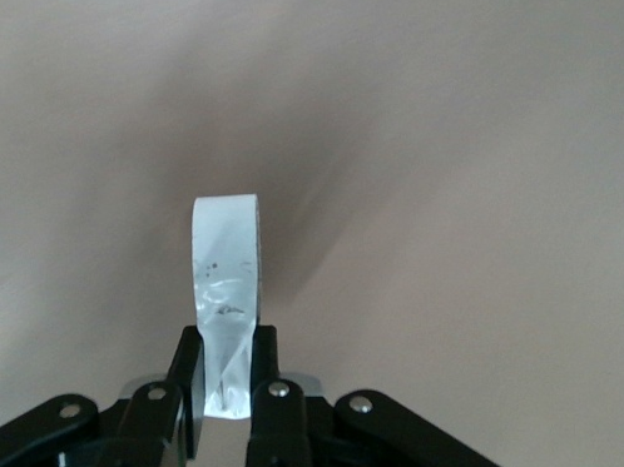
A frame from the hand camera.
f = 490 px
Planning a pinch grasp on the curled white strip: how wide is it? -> about 19 mm
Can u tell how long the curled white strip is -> about 67 mm
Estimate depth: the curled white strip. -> about 146 mm
